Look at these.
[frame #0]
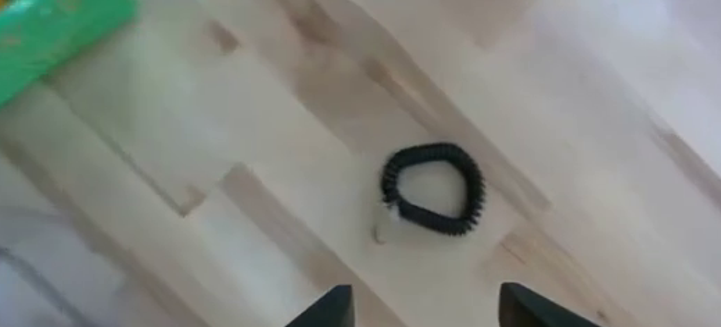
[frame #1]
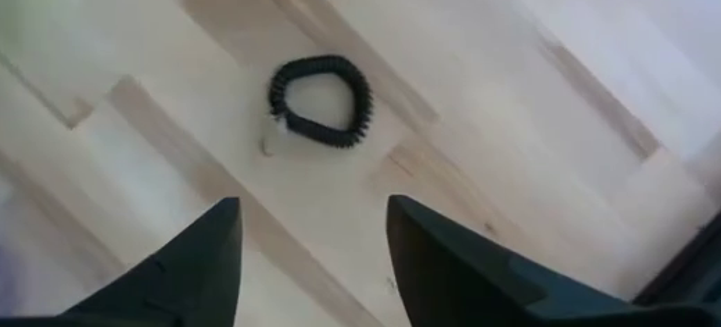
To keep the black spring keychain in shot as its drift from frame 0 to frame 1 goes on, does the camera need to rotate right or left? left
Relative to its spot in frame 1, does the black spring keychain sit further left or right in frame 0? right
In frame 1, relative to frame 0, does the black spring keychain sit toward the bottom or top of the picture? top
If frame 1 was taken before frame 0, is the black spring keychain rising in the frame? no
